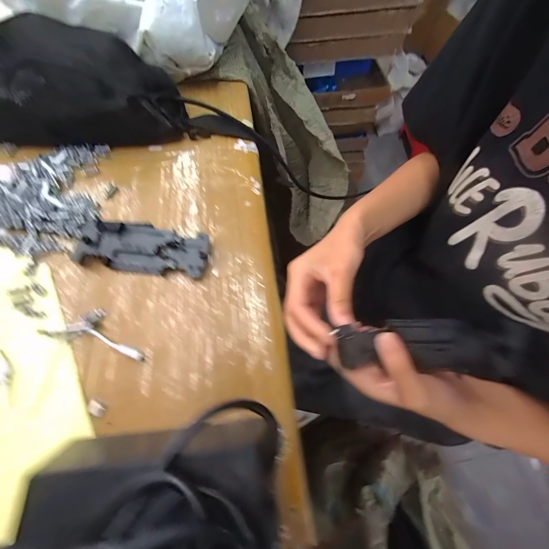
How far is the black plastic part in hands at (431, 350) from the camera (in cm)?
19.8
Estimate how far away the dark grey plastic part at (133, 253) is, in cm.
24.5
